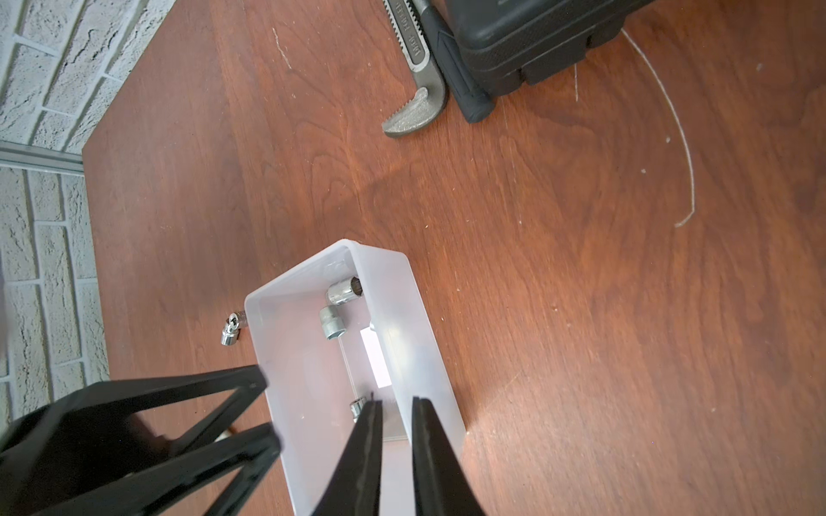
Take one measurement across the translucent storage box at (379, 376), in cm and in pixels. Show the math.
True span ~ 12.2 cm
Opposite edges: (269, 404), (442, 361)
Span in the image = sqrt((442 - 269)**2 + (404 - 361)**2) = 178 px
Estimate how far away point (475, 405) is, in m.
0.199
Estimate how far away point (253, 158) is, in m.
0.312
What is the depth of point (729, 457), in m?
0.139
